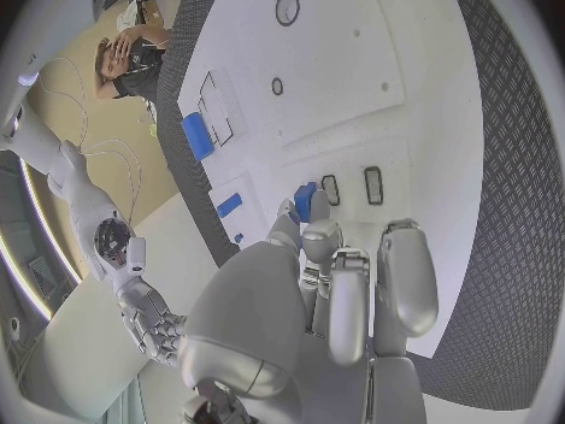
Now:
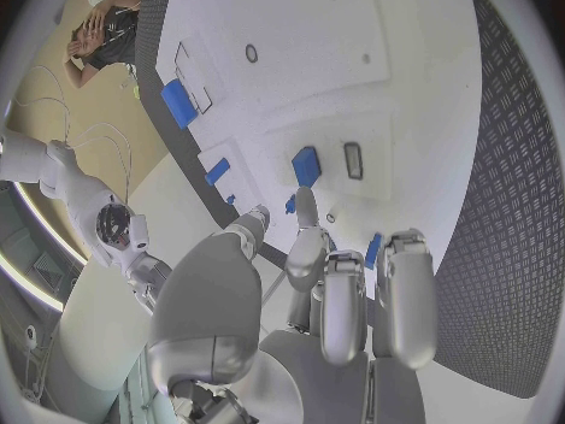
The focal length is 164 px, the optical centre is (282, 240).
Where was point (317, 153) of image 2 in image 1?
[336, 181]
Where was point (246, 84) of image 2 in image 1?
[268, 116]
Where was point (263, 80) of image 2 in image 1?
[286, 111]
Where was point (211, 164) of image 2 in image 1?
[222, 199]
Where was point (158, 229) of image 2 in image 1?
[159, 266]
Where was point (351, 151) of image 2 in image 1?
[371, 175]
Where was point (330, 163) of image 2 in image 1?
[350, 190]
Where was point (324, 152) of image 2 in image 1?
[344, 179]
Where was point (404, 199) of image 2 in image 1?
[421, 221]
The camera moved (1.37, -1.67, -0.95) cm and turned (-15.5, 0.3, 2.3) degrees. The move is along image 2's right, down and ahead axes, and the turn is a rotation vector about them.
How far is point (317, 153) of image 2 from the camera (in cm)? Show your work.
Same point in image 1: (336, 181)
Lens distortion: too large to triangulate
Depth ~ 12.0 cm
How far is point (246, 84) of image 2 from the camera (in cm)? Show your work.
Same point in image 1: (268, 116)
Lens distortion: too large to triangulate
Depth ~ 11.7 cm
